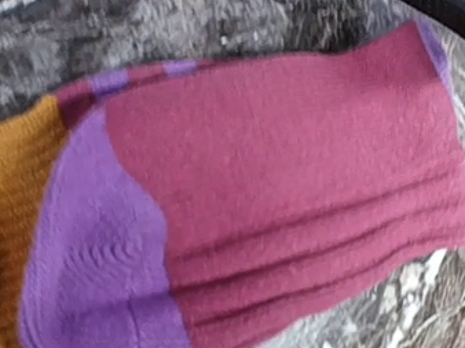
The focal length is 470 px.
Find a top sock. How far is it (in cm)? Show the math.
Location: (270, 190)
Opposite edges: (183, 62), (279, 331)
Apparent size = sqrt((279 - 183)**2 + (331 - 62)**2) = 286 px
True size ~ 7.6 cm
Depth = focal length * true size / apparent size = 470 * 7.6 / 286 = 12.5 cm
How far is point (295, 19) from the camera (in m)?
0.153
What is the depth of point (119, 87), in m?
0.114
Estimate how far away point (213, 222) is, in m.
0.119
